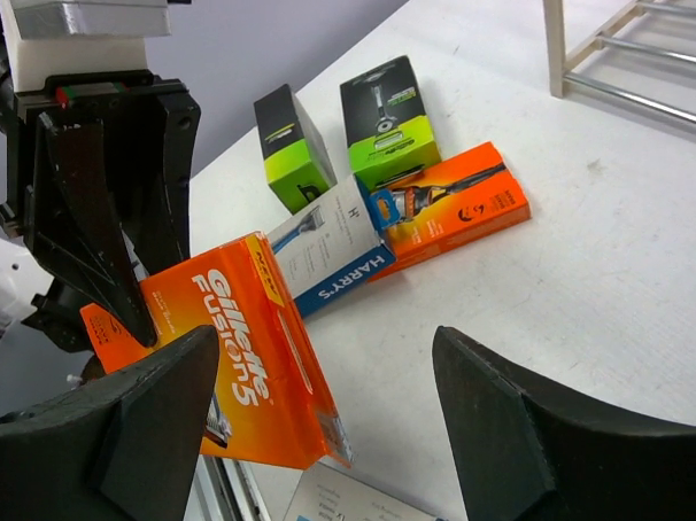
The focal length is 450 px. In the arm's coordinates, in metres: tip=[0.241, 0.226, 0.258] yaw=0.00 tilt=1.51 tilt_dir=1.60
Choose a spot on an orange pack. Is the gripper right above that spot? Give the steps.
Orange pack: pixel (464, 199)
Where the gripper would land: (474, 478)
Gap right in the picture ≈ 0.044 m (as if seen from straight overhead; perspective puts the point's pixel left of the landing spot)
Gap up in the picture ≈ 0.251 m
Picture right, in the arm's axes = (cos(yaw), sin(yaw)) = (cos(0.00), sin(0.00)) = (1.000, 0.000)
Picture up, in the arm's axes = (-sin(yaw), cos(yaw)) = (0.000, 1.000)
Move = gap right × picture right + gap up × picture up = 0.044 × (1.000, 0.000) + 0.251 × (0.000, 1.000) = (0.044, 0.251) m
Target = tip + move = (0.241, 0.226) + (0.044, 0.251) = (0.285, 0.477) m
Length of the move = √(0.044² + 0.251²) = 0.255 m
Lined up (within 0.02 m)? 0.255 ≥ 0.02, so no
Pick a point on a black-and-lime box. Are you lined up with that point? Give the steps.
Black-and-lime box: pixel (391, 141)
Where the gripper would land: (474, 478)
Gap right in the picture ≈ -0.015 m
Gap up in the picture ≈ 0.343 m
Picture right, in the arm's axes = (cos(yaw), sin(yaw)) = (cos(0.00), sin(0.00)) = (1.000, 0.000)
Picture up, in the arm's axes = (-sin(yaw), cos(yaw)) = (0.000, 1.000)
Move = gap right × picture right + gap up × picture up = -0.015 × (1.000, 0.000) + 0.343 × (0.000, 1.000) = (-0.015, 0.343) m
Target = tip + move = (0.241, 0.226) + (-0.015, 0.343) = (0.226, 0.569) m
Length of the move = √((-0.015)² + 0.343²) = 0.343 m
Lined up (within 0.02 m)? 0.343 ≥ 0.02, so no
